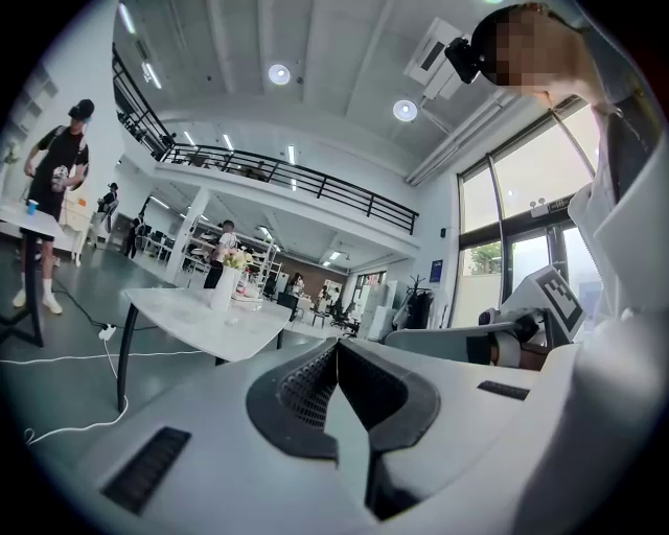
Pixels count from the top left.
Where along the depth axis is point (260, 125), counting from the camera, in m?
The depth at point (260, 125) is 3.87 metres.
Okay, how far behind point (447, 176) does point (295, 122) sit, in m?
The depth of point (295, 122) exceeds that of point (447, 176) by 0.63 metres.
Let me know whether point (213, 235) is farther from the camera than 1.5 metres. Return a boolean.
true
What distance separates point (411, 255) from point (448, 168), in m?
Measured in 3D, the distance from point (411, 255) to point (448, 168) is 2.48 metres.
